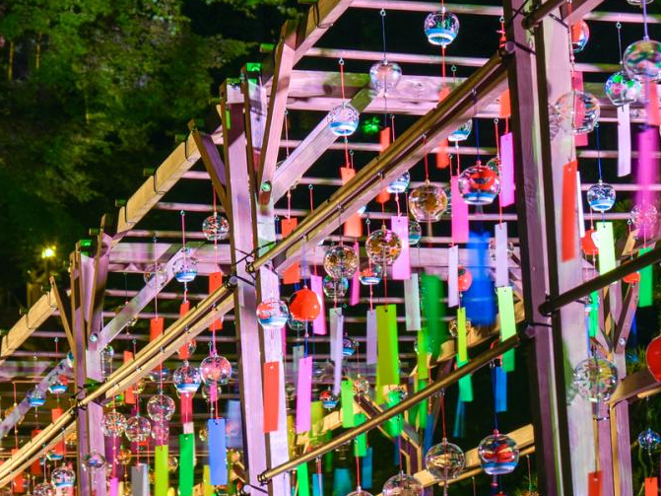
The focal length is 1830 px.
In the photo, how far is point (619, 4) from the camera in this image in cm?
1200

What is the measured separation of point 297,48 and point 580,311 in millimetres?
2351

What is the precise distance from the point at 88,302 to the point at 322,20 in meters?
3.64

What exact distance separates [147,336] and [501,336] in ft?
29.3

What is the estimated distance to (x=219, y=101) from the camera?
7.00 meters

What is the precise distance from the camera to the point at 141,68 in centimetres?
1659

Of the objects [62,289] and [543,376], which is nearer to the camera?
[543,376]

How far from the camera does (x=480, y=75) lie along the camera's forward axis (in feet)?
14.9

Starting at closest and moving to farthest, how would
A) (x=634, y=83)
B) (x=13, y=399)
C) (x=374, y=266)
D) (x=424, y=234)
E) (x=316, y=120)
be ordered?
(x=634, y=83) → (x=374, y=266) → (x=424, y=234) → (x=13, y=399) → (x=316, y=120)

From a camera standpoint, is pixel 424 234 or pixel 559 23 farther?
pixel 424 234

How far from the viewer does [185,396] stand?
7106 millimetres

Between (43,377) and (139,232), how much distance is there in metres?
2.22

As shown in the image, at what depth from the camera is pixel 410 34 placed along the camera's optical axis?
58.8 feet

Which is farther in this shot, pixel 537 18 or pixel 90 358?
pixel 90 358

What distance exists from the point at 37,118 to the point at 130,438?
8.76m

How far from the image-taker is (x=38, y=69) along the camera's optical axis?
53.6ft

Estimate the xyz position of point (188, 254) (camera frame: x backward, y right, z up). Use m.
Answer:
(-7.68, -0.59, -0.03)

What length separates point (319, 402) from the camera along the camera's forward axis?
903 centimetres

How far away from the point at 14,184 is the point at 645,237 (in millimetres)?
9454

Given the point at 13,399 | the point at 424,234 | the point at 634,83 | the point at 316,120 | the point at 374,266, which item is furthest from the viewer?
the point at 316,120

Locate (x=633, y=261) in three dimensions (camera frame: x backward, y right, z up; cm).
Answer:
(-368, 61, -3)

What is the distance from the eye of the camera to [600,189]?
5.56m

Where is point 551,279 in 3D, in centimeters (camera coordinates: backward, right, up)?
(-412, 50, -7)
